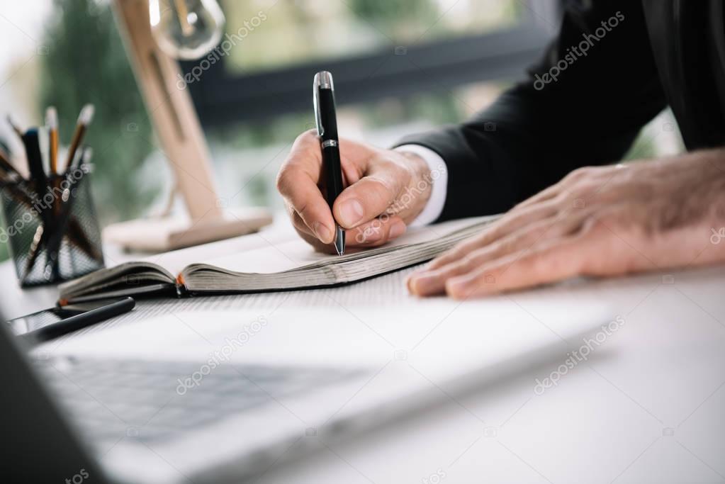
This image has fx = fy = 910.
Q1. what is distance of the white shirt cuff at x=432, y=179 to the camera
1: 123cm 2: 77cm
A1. 2: 77cm

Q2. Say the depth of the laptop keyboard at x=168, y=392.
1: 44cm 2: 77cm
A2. 1: 44cm

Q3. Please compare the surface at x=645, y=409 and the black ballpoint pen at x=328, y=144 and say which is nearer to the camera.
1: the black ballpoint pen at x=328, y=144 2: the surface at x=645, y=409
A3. 2: the surface at x=645, y=409

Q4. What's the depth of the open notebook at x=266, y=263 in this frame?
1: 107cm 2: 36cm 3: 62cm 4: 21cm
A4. 3: 62cm

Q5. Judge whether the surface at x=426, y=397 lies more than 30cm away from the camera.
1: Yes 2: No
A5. 1: Yes

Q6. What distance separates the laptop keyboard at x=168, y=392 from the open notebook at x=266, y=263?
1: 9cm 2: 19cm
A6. 2: 19cm

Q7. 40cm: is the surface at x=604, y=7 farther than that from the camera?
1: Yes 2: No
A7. 1: Yes

